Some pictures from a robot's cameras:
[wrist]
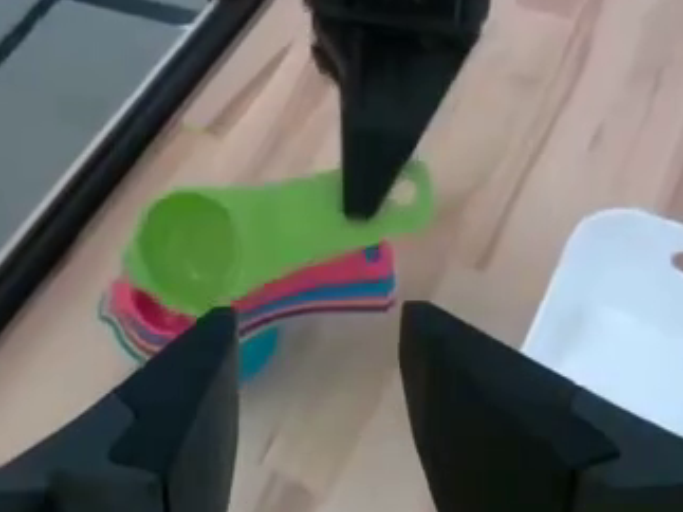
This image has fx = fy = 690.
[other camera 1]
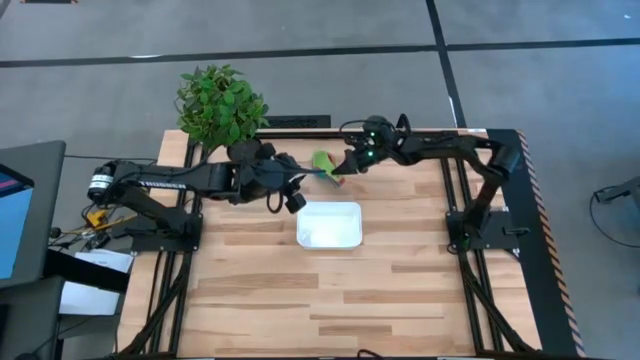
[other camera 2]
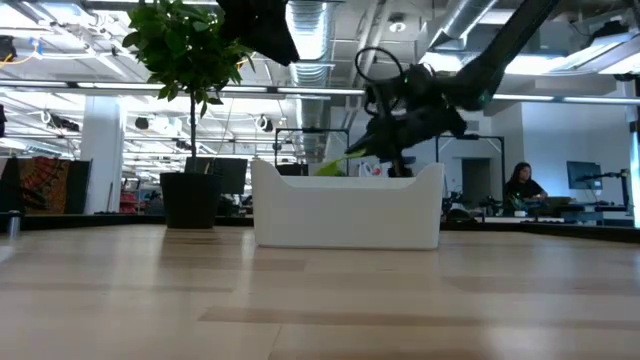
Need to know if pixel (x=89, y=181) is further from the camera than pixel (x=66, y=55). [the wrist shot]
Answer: nope
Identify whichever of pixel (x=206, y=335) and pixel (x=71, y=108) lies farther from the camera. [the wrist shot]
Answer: pixel (x=71, y=108)
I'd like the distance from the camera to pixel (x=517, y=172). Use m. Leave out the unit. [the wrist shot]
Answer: 0.46
